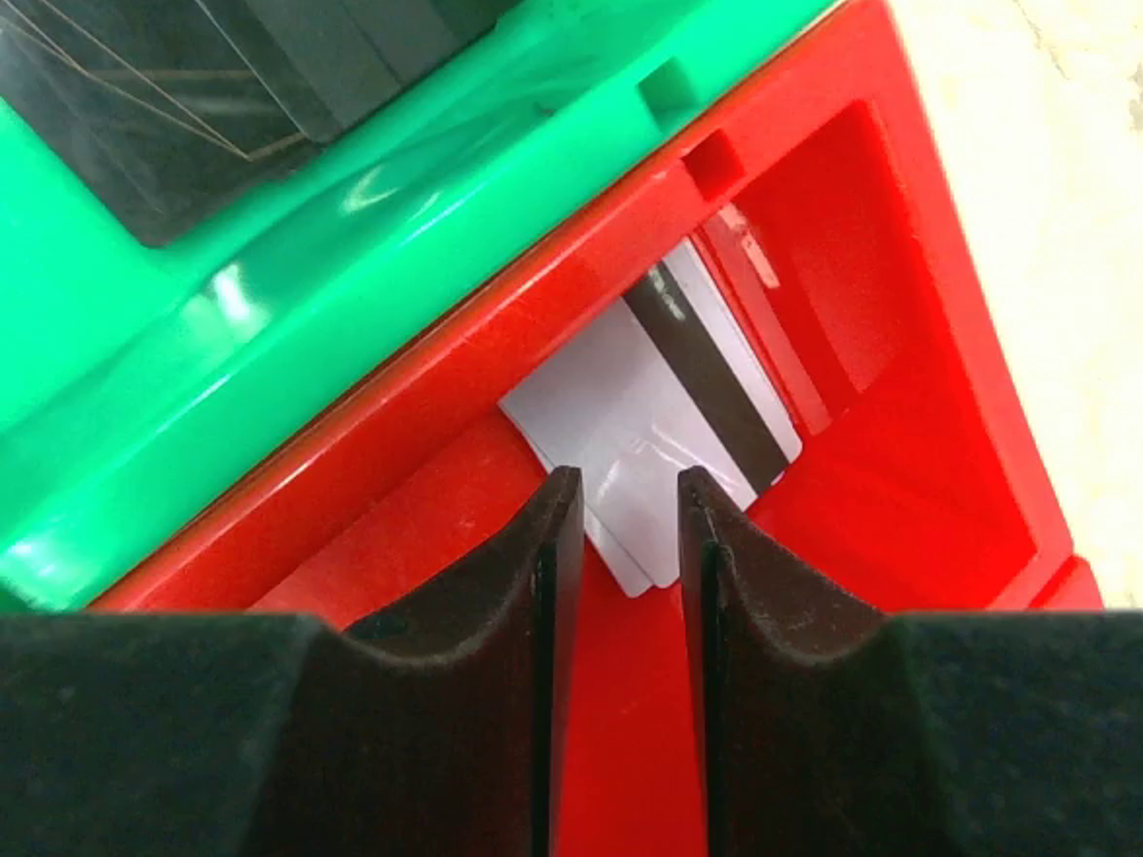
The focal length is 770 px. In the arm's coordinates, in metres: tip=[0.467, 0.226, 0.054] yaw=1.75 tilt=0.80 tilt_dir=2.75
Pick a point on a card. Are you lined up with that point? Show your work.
Card: pixel (624, 419)
Going straight down, the gripper lands at: (568, 442)
Error right in the image ≈ 0.013 m
Error up in the image ≈ 0.005 m
Image right, in the arm's axes = (cos(yaw), sin(yaw)) = (cos(1.75), sin(1.75)) = (-0.178, 0.984)
Image up, in the arm's axes = (-sin(yaw), cos(yaw)) = (-0.984, -0.178)
Move = error right × image right + error up × image up = 0.013 × (-0.178, 0.984) + 0.005 × (-0.984, -0.178) = (-0.007, 0.012) m
Target = tip + move = (0.467, 0.226) + (-0.007, 0.012) = (0.460, 0.238) m
Distance to move = √((-0.007)² + 0.012²) = 0.014 m
Lined up (within 0.02 m)? 0.014 < 0.02, so yes
